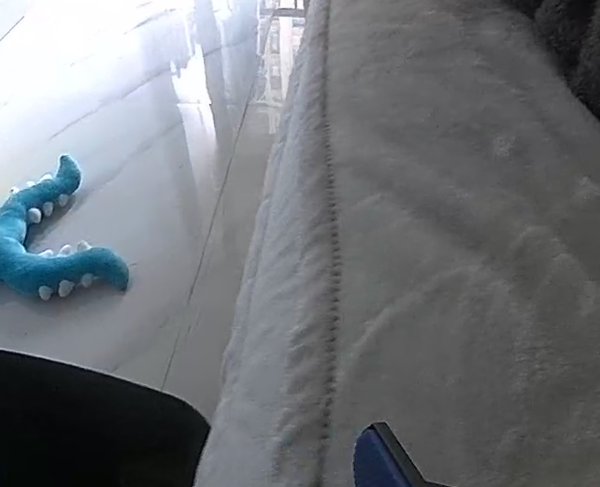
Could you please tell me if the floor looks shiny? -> Yes, the floor is shiny and reflects light.
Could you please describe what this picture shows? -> A soft, light grey fabric-covered surface with a stitched edge sits beside a glossy pale floor, on which lies a curved teal plush object with white knobs, while dark objects show at the bottom edge.
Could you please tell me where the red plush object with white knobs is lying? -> It's teal, not red, and lies on the floor.
camera to the bed near (502, 303) distance pls
Answer in inches. -> 7.0 inches
is point (157, 173) closer than 90 inches to the camera -> yes
